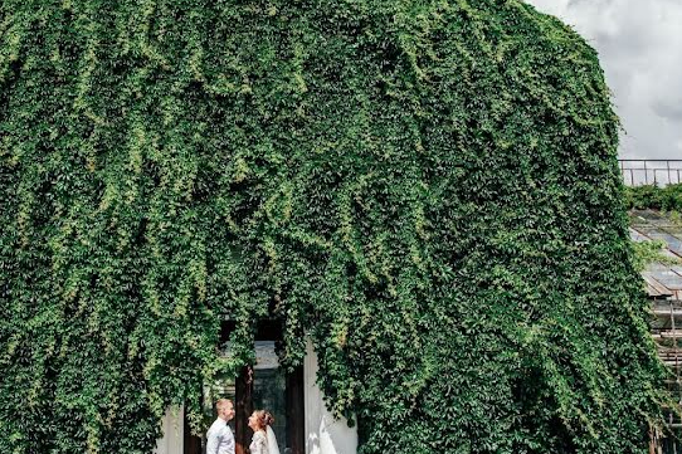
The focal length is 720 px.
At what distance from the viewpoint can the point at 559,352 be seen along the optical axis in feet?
28.3

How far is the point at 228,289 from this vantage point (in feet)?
27.2

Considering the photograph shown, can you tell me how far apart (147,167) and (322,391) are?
3.38 m

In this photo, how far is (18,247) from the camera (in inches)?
321

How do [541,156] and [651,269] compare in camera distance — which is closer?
[541,156]

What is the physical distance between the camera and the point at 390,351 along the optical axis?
8.47m

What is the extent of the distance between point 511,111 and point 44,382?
21.4 feet

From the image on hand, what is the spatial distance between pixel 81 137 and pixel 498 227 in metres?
5.16

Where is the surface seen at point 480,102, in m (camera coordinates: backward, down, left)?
(-9.33, -1.55, -1.71)

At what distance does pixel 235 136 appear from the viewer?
8711 millimetres

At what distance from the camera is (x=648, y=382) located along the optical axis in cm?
881

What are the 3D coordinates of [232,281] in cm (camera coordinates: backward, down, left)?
(-831, 63, 127)

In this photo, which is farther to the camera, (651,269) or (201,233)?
(651,269)

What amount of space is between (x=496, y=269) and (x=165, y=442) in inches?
172

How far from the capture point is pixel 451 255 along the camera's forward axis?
884cm

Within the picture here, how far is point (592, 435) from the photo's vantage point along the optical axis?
8405mm

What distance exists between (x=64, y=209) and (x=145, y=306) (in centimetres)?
153

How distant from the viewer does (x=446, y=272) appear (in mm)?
8718

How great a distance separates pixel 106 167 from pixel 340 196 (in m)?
2.83

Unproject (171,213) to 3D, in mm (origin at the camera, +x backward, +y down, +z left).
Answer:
(-8352, -165, 1995)

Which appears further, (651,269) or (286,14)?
(651,269)
